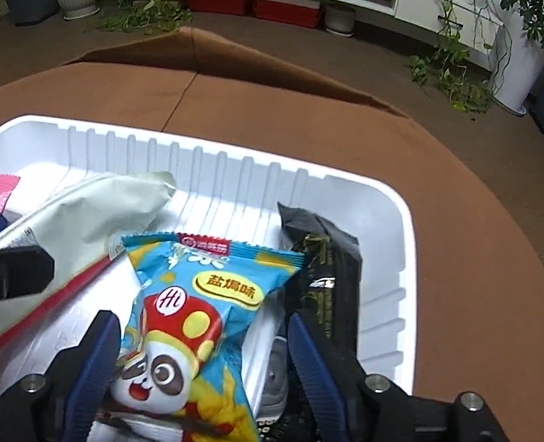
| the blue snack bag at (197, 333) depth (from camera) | 0.114 meters |
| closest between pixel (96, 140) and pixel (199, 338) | pixel (199, 338) |
